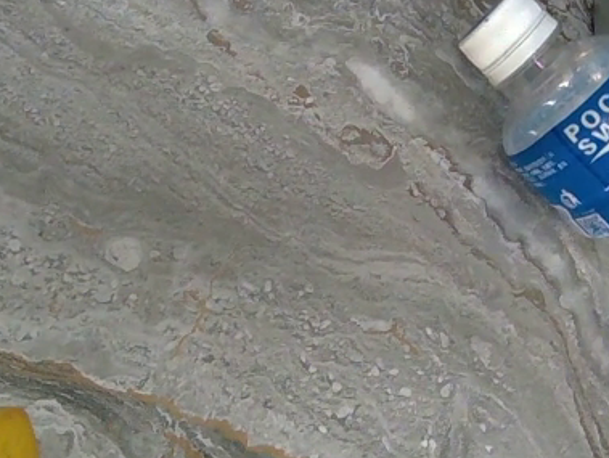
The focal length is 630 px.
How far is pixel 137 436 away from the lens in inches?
6.93

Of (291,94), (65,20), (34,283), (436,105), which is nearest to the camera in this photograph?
(34,283)

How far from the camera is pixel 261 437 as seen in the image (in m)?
0.19

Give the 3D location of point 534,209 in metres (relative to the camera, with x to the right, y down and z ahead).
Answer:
(0.093, -0.008, 0.250)

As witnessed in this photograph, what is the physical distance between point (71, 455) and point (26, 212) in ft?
0.22

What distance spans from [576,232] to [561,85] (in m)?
0.07

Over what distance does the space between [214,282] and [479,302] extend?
0.319 ft

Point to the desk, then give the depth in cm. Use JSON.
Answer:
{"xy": [138, 219], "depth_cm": 19.3}

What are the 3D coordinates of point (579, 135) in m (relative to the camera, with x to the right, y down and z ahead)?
(0.092, -0.031, 0.206)

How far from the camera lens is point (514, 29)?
0.698 feet

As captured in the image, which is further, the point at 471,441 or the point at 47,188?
the point at 471,441

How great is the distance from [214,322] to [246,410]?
28mm

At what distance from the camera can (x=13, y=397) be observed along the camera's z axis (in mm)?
168

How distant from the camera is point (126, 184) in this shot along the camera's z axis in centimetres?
19.5

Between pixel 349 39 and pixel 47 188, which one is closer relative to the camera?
pixel 47 188

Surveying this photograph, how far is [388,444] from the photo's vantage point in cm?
20.0

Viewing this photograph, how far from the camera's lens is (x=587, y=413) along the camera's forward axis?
0.23 m

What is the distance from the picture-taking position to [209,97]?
0.698 ft
